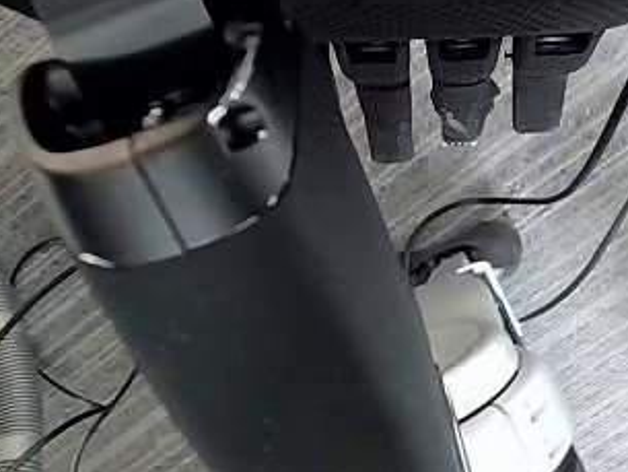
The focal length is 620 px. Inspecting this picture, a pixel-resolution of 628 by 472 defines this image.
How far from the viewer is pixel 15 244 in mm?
732

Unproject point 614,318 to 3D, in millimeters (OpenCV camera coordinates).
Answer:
(303, 84, 604)

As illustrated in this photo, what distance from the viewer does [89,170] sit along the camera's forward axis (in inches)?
2.46

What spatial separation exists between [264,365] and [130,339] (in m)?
0.016

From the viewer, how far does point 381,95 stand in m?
0.150

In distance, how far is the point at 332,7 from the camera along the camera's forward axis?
0.068 m

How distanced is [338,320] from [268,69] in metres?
0.031

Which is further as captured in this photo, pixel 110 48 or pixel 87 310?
pixel 87 310

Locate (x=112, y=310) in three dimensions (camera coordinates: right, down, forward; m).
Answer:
(-0.023, 0.008, 0.074)

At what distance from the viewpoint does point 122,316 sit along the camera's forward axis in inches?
2.90

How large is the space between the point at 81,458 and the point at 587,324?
583 mm

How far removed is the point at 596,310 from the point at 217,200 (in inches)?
24.50

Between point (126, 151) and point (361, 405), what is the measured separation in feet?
0.149

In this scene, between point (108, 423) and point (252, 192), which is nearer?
point (252, 192)

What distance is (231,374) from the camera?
7.7 cm

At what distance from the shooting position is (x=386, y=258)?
88 millimetres

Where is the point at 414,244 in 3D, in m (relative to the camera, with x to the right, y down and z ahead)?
(0.104, 0.009, 0.634)

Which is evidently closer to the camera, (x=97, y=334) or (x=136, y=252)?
(x=136, y=252)

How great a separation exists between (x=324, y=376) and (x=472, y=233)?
1.811 ft

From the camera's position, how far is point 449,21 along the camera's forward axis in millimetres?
72

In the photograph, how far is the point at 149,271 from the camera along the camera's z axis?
0.068m
